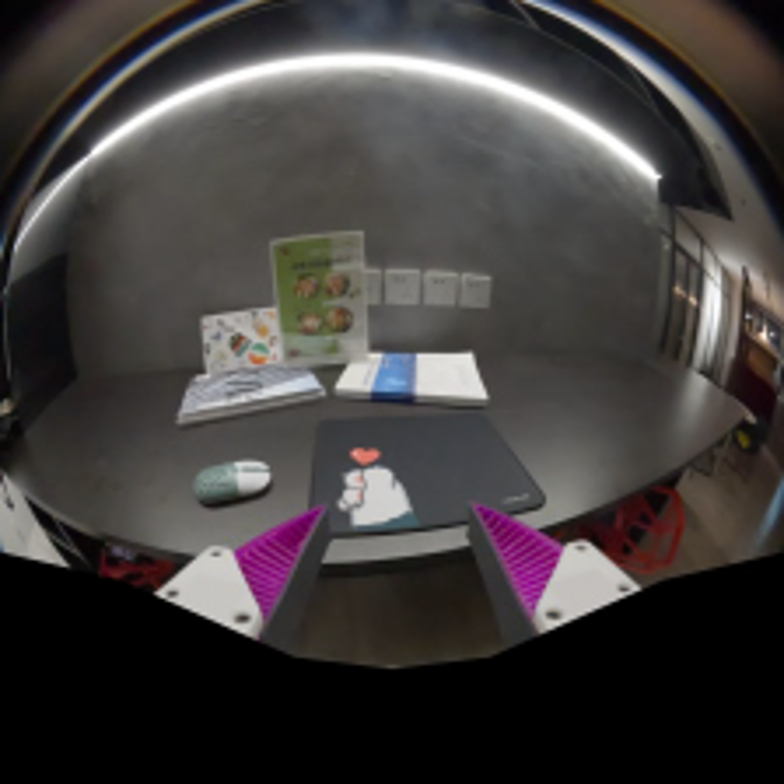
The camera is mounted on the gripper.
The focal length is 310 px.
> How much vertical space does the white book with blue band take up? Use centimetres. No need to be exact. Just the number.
3
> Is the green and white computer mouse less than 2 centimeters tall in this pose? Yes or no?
no
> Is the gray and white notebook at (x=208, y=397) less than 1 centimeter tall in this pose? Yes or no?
no
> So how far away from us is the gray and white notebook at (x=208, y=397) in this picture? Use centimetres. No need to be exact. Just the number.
55
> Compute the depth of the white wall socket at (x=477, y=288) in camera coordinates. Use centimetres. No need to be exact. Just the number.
78
